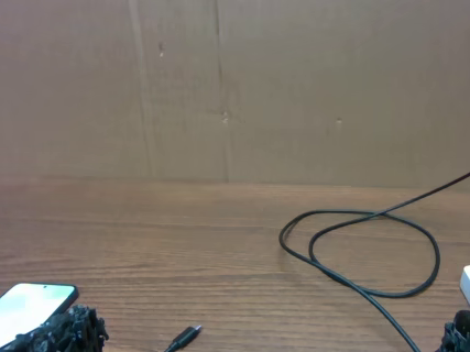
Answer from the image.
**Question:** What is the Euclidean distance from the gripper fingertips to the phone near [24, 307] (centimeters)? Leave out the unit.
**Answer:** 38.5

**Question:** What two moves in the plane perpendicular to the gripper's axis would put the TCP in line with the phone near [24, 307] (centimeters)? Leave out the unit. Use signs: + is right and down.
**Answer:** -26.3, 18.5

